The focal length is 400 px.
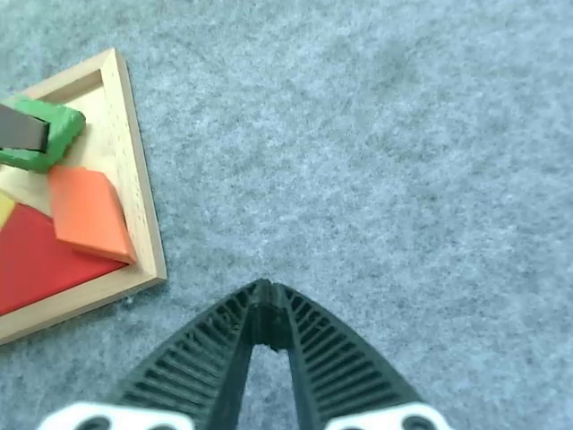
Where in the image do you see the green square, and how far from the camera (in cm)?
[65, 124], 18.9 cm

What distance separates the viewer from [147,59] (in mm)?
203

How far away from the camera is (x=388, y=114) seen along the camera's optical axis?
0.161m

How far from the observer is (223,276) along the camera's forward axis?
161 millimetres

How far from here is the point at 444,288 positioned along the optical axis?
13.9cm

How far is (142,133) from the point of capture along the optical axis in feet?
0.624

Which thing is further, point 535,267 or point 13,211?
point 13,211

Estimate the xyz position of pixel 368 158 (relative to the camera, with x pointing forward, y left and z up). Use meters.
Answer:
(0.159, -0.028, 0.023)

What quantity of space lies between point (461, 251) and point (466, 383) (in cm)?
4.3

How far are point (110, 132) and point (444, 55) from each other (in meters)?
0.153

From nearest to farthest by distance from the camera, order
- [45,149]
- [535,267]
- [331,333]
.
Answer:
[331,333], [535,267], [45,149]

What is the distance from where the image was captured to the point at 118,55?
0.199 m

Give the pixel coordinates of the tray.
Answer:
(135,178)

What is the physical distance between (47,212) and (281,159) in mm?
115

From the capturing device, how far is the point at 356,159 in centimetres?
16.0

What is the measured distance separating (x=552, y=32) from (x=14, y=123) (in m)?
0.209

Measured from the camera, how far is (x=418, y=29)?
168mm

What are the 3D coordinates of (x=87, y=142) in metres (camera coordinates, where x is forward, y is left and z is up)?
(0.195, 0.101, 0.035)

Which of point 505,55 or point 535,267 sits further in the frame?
point 505,55
